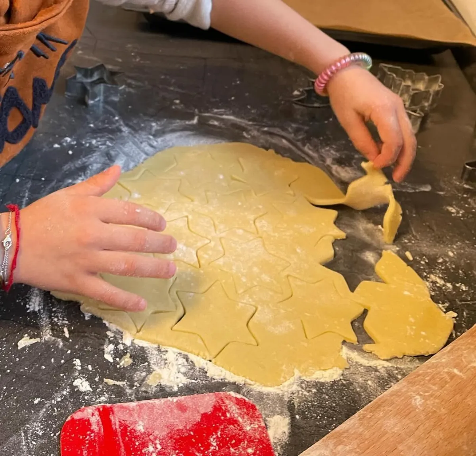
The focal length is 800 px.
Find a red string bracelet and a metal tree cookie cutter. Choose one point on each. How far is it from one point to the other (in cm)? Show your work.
Red string bracelet: pixel (16, 247), depth ≈ 55.0 cm
Metal tree cookie cutter: pixel (412, 90), depth ≈ 84.9 cm
Difference in the image plane ≈ 37.5 cm
Depth difference = 84.9 - 55.0 = 29.9 cm
Straight-line distance = sqrt(difference in the image plane^2 + depth difference^2) = sqrt(37.5^2 + 29.9^2) = 48.0 cm
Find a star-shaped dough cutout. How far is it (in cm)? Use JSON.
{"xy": [212, 317], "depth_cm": 58.2}
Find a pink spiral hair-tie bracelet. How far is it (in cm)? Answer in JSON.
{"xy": [340, 66], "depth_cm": 68.2}
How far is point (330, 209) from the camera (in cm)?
69.3
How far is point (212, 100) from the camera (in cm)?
82.6
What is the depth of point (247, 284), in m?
0.609
